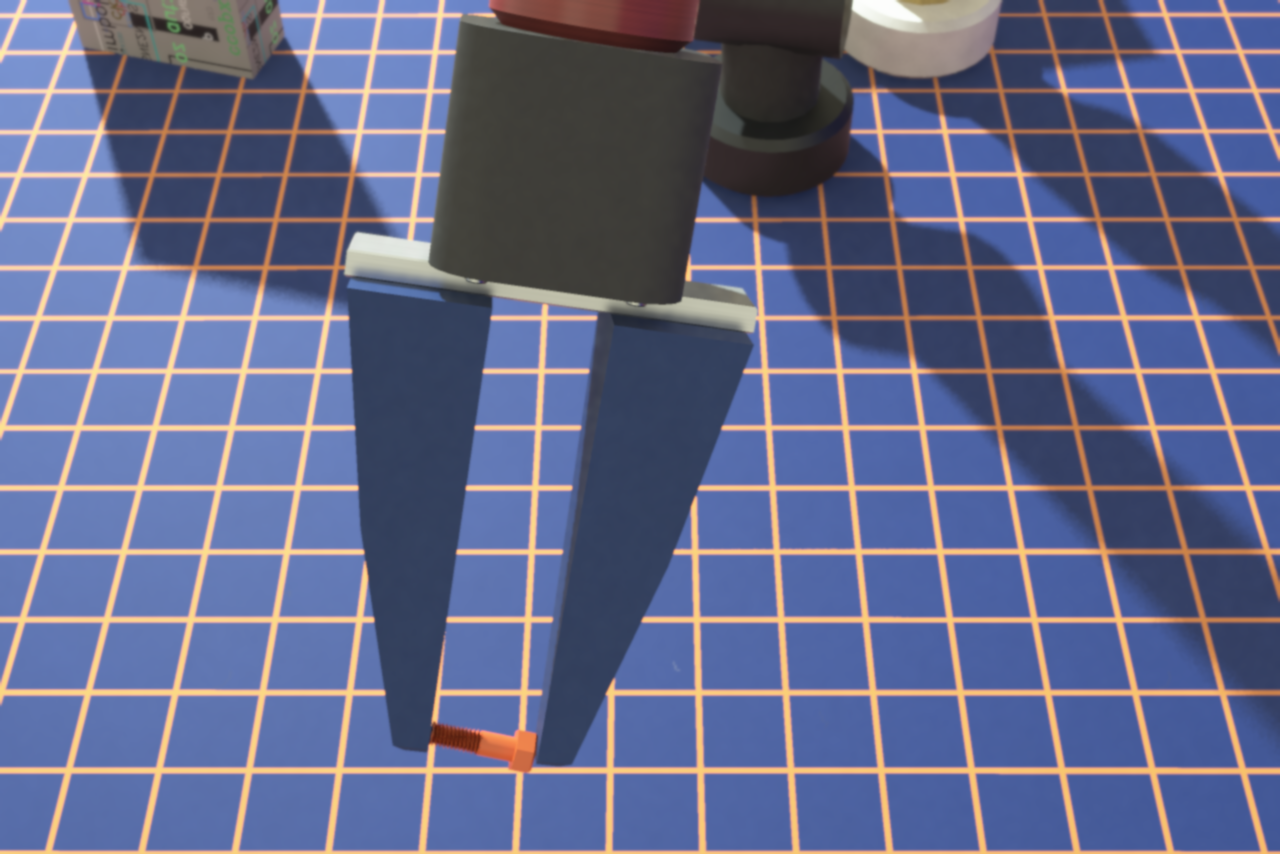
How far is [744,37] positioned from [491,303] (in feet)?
1.407

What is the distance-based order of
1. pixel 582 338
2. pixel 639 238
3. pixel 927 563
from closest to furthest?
pixel 639 238
pixel 927 563
pixel 582 338

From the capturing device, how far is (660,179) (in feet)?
1.116

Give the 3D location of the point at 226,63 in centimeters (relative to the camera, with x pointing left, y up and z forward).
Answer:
(21.4, 18.8, 86.0)

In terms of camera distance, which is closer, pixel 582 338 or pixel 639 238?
pixel 639 238

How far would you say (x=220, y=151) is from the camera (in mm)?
826

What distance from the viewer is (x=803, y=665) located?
630 mm

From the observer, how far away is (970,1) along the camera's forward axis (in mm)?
848

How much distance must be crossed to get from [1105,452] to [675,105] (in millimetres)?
415

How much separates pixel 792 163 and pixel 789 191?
0.057 feet

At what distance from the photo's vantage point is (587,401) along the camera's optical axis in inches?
15.27

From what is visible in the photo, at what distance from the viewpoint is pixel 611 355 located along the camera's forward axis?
1.161 feet

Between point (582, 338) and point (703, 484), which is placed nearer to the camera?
point (703, 484)

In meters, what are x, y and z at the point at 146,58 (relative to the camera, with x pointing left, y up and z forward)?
(0.259, 0.193, 0.873)

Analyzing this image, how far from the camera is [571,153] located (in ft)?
1.106

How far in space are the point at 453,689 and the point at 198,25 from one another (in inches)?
15.96

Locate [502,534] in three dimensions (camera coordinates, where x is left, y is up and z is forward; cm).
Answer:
(5.5, -4.3, 67.1)

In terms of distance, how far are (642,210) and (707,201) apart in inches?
18.33

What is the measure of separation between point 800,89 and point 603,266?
0.456m

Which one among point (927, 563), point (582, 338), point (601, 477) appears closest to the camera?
point (601, 477)

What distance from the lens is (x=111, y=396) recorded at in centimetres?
72.0

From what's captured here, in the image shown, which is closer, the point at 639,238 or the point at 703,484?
the point at 639,238

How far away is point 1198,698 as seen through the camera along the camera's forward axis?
621mm
